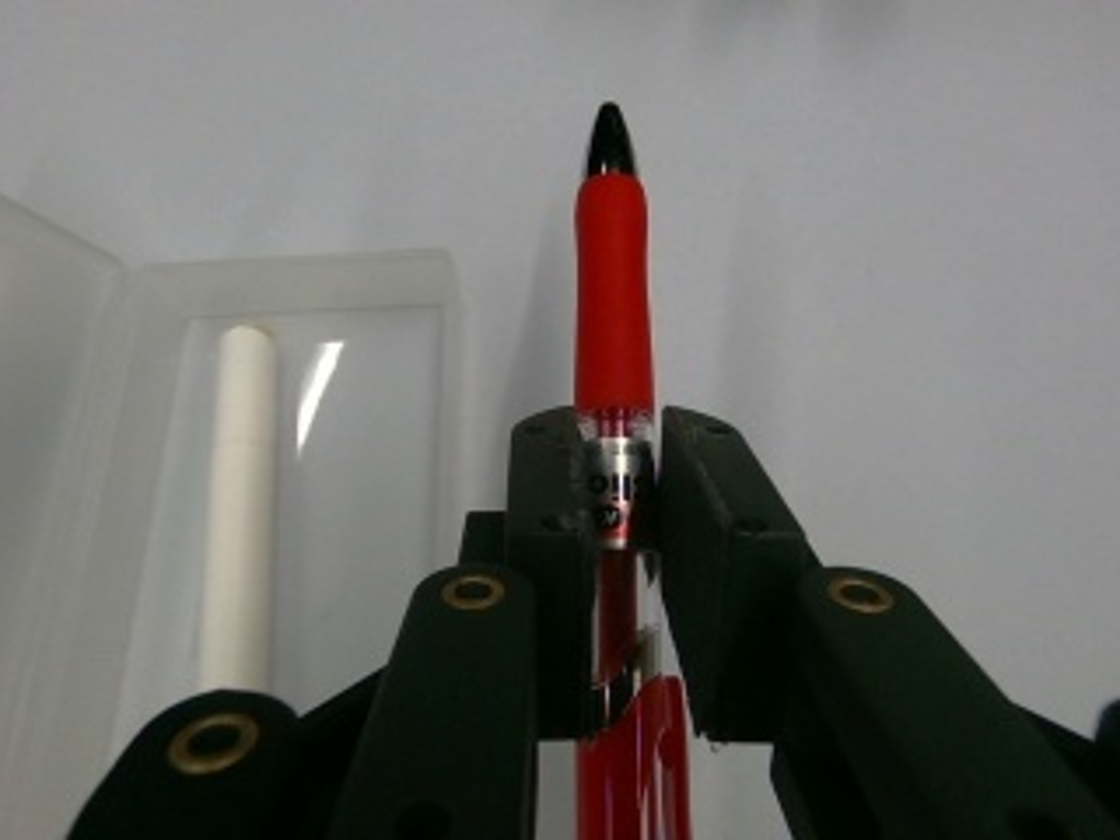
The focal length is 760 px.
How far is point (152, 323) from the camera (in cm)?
18.5
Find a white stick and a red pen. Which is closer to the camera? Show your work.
White stick: pixel (239, 488), depth: about 15.6 cm
Red pen: pixel (631, 757), depth: about 8.0 cm
Compare the depths: 8.0 < 15.6
Closer: red pen
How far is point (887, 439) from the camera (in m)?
0.16
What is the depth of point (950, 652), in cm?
6.2
